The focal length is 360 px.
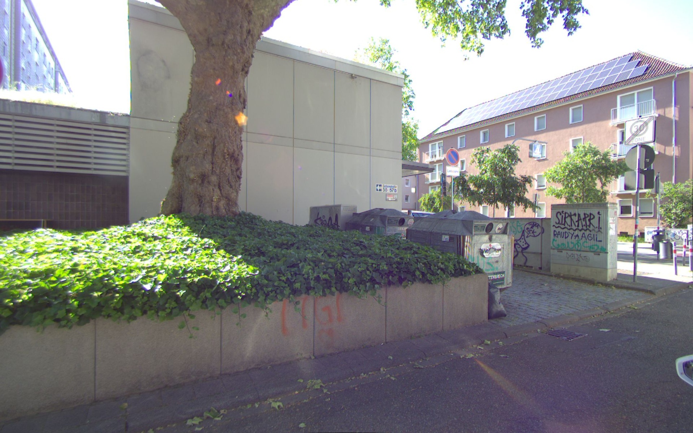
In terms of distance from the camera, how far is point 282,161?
12515 mm

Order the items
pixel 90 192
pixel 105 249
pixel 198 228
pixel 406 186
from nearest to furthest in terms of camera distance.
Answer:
pixel 105 249 → pixel 198 228 → pixel 90 192 → pixel 406 186

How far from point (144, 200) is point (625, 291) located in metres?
12.4

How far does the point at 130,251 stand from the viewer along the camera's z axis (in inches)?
156

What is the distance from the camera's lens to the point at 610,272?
353 inches

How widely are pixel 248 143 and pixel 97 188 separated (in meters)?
4.58

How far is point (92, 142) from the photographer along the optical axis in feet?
32.3

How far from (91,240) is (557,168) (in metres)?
26.5

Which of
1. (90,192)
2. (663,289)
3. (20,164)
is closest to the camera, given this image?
(663,289)

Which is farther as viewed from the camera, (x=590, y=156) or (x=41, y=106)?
(x=590, y=156)

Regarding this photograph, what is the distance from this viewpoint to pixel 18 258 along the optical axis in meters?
3.64

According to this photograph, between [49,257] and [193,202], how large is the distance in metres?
3.17

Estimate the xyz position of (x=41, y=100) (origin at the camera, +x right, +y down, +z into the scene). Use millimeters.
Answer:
(-7931, -2938, 9169)

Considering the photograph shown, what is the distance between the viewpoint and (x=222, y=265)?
3.68 meters

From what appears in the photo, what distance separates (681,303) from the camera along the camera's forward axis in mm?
6727

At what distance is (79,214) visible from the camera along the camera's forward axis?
33.7 feet

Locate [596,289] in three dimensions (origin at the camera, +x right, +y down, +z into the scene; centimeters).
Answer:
(539, 148, 773)

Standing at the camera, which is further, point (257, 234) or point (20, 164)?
point (20, 164)

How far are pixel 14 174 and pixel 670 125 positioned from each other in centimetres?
3764

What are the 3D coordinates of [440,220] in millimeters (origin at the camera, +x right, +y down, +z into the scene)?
(1679, 25, 6540)

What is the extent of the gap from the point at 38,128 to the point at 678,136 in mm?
36823

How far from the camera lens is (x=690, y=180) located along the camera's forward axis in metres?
24.9

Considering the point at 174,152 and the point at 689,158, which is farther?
the point at 689,158
